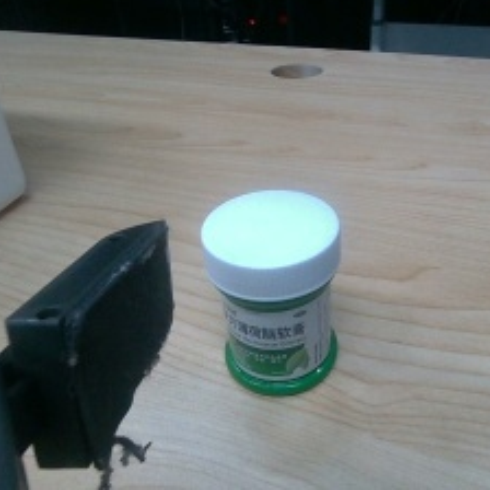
Checking: how far is the white lid near (270, 232) from my camera right now in cm?

~13.4 centimeters.

How much jaw opening does the white lid near (270, 232) require in cm?

~3.7 centimeters.

